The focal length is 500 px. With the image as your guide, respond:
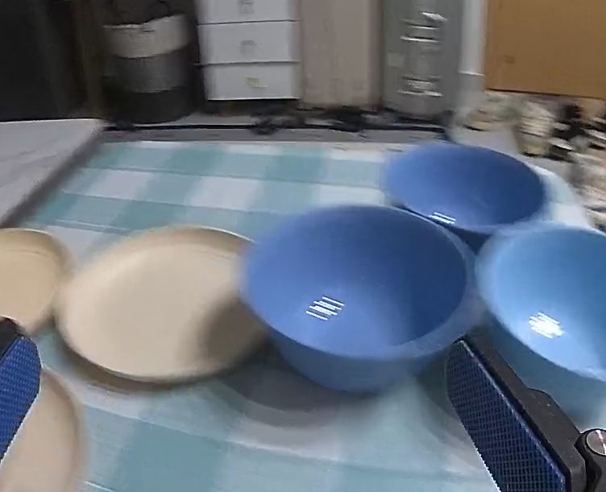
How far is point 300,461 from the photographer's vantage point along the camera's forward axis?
31.1cm

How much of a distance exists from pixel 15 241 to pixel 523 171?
54.9 cm

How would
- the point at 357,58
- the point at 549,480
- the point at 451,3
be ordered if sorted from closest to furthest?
the point at 549,480, the point at 451,3, the point at 357,58

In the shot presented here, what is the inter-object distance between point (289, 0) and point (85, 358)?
159.9 cm

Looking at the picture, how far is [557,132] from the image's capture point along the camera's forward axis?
169.3cm

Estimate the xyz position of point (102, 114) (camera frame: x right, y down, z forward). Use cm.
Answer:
(-86.9, -56.9, 198.0)

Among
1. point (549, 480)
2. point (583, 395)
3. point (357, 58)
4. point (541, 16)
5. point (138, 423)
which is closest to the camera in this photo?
point (549, 480)

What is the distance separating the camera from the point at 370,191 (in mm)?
601

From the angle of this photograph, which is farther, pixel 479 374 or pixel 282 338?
pixel 282 338

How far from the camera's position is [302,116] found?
1.883 meters

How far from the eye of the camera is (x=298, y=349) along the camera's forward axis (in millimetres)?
300

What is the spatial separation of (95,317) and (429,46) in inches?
63.72

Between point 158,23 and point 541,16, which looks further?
point 541,16

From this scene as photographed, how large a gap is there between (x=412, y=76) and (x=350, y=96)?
0.252 meters

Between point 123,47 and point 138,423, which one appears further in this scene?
point 123,47

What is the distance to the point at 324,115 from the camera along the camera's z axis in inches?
73.96

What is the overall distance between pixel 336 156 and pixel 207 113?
1.461 metres

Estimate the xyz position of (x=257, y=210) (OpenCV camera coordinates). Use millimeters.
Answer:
(-52, -40, 565)

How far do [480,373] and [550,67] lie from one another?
2.539 meters

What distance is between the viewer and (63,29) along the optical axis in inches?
71.87

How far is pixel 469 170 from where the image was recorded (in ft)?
1.654

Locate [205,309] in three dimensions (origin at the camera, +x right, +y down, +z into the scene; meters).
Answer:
(-0.085, 0.057, 0.427)

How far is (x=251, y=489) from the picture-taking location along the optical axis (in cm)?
29.4
